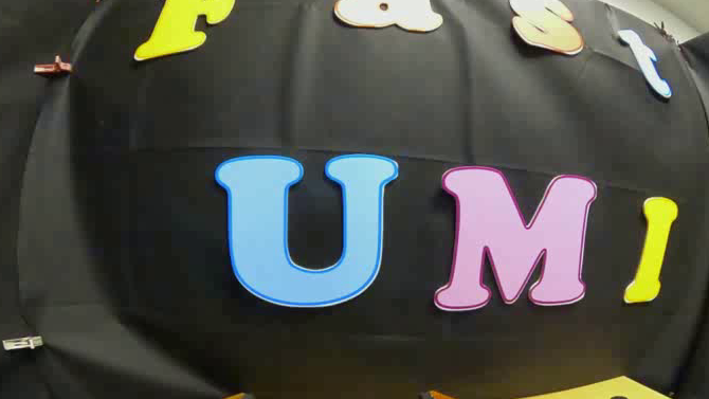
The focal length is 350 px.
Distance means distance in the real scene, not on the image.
Distance (the point at 563,241, the point at 363,329): 469mm.
Distance (the point at 288,149, the point at 492,215): 409mm.
Distance (the point at 474,207, the point at 173,314): 660mm.
the point at 363,329 depth estimate: 618mm.
the point at 430,57 distance to camera: 645mm.
the point at 492,215 depth (from camera): 616mm.
